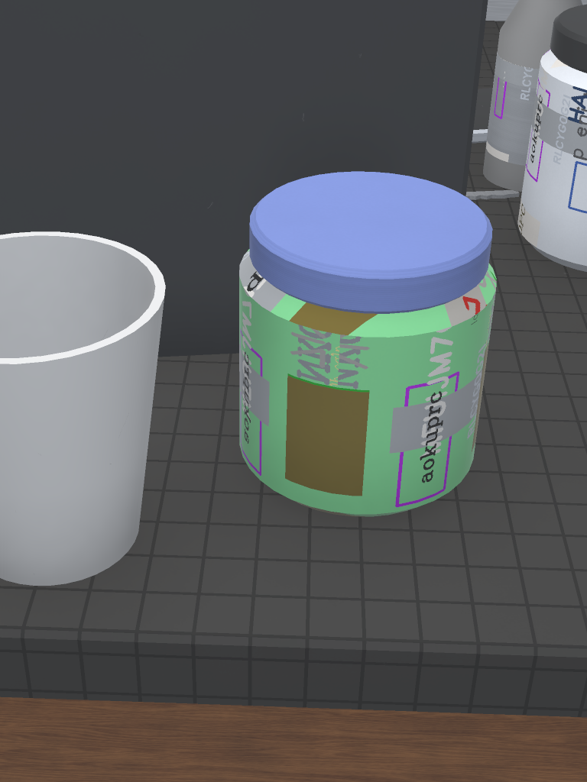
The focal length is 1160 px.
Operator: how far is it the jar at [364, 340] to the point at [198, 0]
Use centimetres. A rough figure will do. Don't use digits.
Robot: fourteen centimetres
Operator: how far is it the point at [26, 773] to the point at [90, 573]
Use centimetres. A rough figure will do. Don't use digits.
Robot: one hundred eight centimetres
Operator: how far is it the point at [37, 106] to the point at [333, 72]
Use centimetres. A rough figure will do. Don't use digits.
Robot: eleven centimetres
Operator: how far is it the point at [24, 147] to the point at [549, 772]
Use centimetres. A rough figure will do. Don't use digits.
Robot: one hundred sixteen centimetres
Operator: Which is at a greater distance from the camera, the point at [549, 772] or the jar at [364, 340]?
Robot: the point at [549, 772]
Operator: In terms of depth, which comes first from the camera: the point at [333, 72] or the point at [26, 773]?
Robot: the point at [333, 72]
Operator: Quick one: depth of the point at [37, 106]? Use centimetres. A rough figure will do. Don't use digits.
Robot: forty-two centimetres
